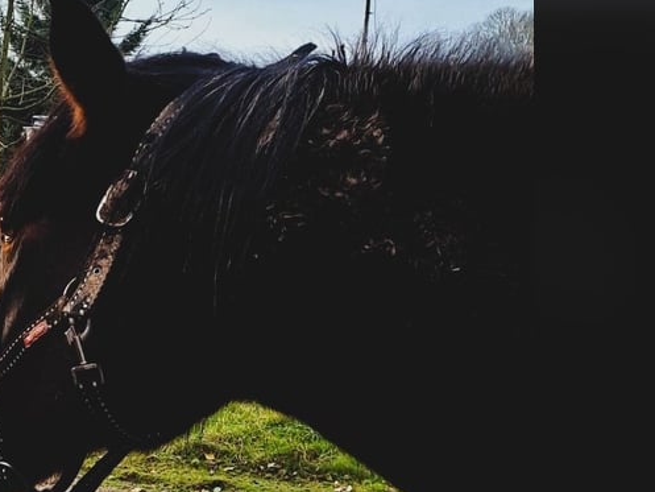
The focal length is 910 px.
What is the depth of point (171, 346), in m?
1.288
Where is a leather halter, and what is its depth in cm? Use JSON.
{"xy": [70, 325], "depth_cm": 131.9}
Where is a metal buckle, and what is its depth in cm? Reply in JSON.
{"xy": [113, 201], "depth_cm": 128.7}
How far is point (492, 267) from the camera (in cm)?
115.7
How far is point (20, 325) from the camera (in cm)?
138.6
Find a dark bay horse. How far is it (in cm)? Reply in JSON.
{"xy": [258, 275], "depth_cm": 122.1}
